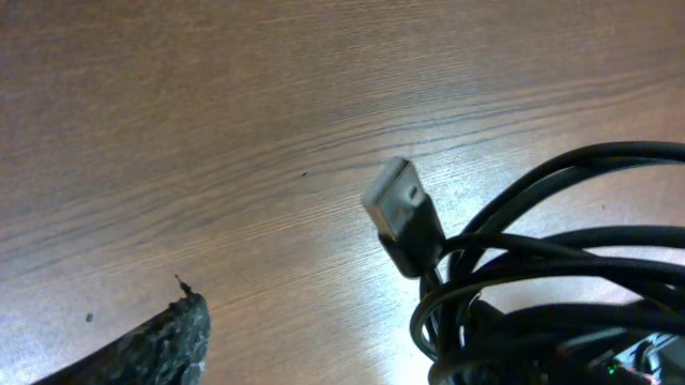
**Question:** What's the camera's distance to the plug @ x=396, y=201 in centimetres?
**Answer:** Estimated at 6.9 cm.

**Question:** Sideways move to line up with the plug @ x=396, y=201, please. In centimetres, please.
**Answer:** It's 1.2 cm right.

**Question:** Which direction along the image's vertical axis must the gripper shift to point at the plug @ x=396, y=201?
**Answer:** Looks like up.

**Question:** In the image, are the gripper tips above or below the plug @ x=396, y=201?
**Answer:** In the image, the gripper tips are below the plug @ x=396, y=201.

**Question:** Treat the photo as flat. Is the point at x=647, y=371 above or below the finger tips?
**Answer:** The point at x=647, y=371 appears below the finger tips in the photo.

